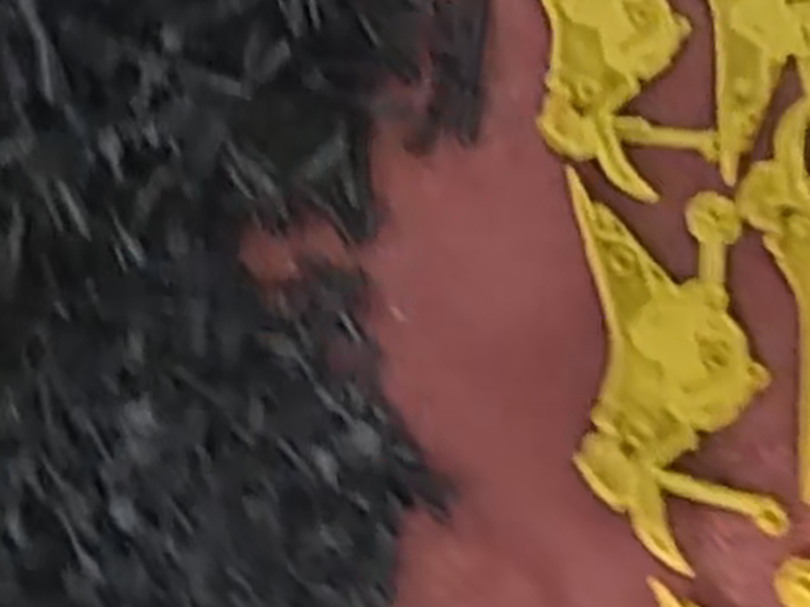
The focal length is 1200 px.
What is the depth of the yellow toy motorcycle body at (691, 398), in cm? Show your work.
Edges: (616, 211), (664, 568)
Physical span ≈ 9.8 cm
Apparent span = √((664 − 616)² + (568 − 211)²) = 360 px
Depth = focal length × physical span ÷ apparent span = 1200 × 9.8 ÷ 360 = 32.7 cm
